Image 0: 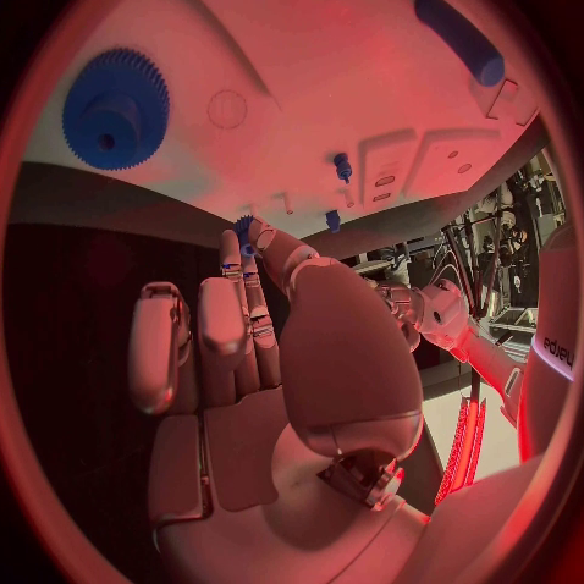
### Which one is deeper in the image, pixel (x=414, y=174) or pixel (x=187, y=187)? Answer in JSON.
{"value": "pixel (x=414, y=174)"}

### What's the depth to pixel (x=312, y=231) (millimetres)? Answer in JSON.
{"value_mm": 284}

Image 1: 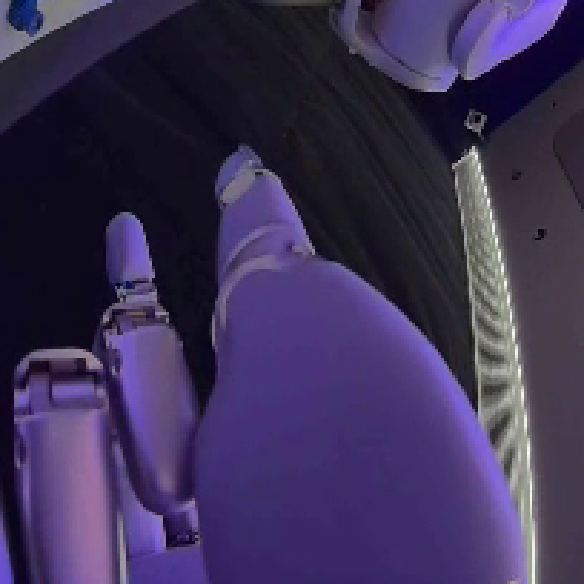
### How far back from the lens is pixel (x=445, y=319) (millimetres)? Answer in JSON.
{"value_mm": 1548}

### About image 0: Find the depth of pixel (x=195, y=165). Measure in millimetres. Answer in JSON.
{"value_mm": 96}

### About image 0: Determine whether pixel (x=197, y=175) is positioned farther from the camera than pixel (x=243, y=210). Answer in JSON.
{"value": false}

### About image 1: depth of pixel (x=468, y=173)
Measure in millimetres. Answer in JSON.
{"value_mm": 2739}

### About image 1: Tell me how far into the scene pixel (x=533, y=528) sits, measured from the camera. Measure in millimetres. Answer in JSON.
{"value_mm": 1090}

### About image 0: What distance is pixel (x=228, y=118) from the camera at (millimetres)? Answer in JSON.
{"value_mm": 73}

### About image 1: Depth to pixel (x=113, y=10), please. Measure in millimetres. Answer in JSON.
{"value_mm": 348}

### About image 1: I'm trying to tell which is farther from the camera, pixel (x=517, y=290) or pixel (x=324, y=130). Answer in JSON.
{"value": "pixel (x=517, y=290)"}

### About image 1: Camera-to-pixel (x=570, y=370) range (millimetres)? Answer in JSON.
{"value_mm": 1328}

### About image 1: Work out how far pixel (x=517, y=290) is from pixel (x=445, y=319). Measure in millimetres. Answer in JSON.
{"value_mm": 546}

